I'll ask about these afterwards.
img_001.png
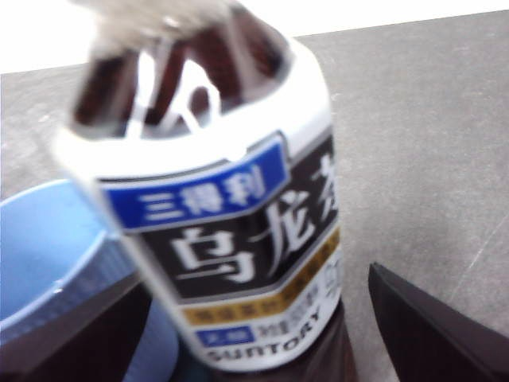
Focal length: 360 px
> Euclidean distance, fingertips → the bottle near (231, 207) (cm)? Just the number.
7.3
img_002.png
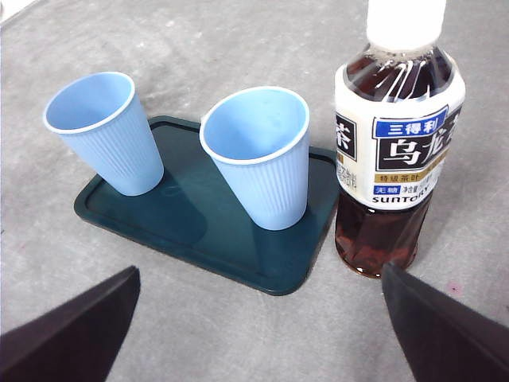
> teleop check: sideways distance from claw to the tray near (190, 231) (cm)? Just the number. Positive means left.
6.9
